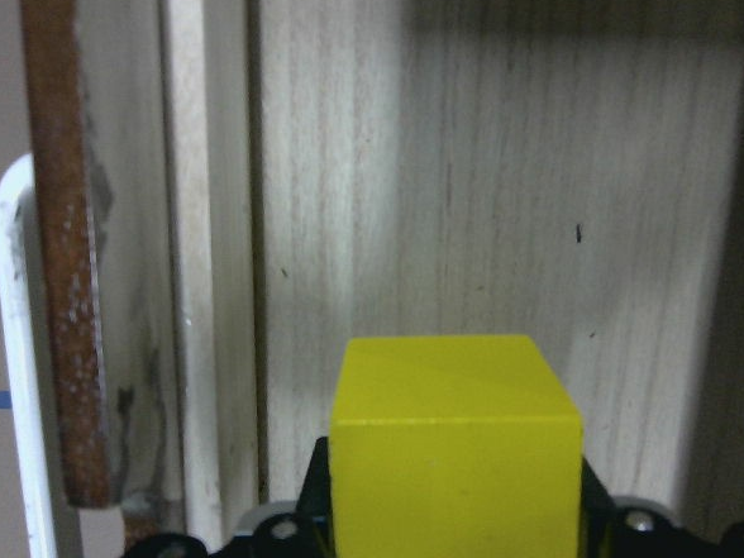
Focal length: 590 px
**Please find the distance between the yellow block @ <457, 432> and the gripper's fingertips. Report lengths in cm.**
4.9 cm

